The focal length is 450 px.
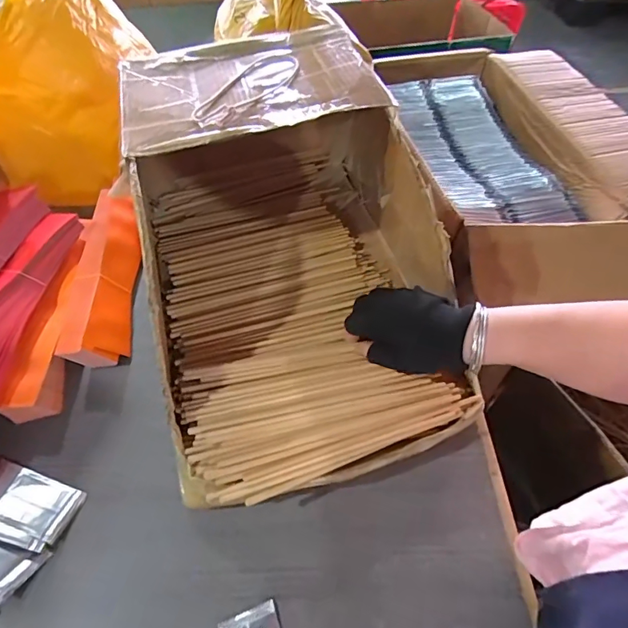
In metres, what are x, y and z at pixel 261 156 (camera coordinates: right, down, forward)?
(-0.083, -0.249, 0.673)

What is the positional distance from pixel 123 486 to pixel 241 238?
0.32 metres

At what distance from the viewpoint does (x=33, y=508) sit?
1.430ft

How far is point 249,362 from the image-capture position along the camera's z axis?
46.8 centimetres

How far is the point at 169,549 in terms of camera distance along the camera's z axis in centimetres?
42.1

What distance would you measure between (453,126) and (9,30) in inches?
31.04

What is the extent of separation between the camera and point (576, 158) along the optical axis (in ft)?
2.40

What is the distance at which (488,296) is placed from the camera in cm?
63.6

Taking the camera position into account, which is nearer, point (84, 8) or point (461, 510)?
point (461, 510)

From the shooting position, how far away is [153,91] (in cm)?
48.0

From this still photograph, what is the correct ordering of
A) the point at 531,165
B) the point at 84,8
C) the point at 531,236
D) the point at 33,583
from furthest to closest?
the point at 531,165
the point at 84,8
the point at 531,236
the point at 33,583

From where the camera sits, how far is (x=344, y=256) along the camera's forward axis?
1.909 ft

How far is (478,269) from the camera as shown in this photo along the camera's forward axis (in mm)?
623

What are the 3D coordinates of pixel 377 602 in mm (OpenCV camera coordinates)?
(54, 242, 409)

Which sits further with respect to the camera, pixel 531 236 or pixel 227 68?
pixel 531 236

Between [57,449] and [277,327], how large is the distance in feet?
0.85

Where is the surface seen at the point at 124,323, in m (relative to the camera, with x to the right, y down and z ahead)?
(-0.231, 0.008, 0.542)

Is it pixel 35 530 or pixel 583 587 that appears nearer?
pixel 583 587

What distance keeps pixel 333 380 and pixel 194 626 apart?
0.23 metres

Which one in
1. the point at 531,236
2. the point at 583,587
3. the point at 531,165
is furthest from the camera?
the point at 531,165

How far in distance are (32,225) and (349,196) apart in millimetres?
444

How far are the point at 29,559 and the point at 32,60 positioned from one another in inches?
26.10

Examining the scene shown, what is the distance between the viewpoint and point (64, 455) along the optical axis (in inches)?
18.46
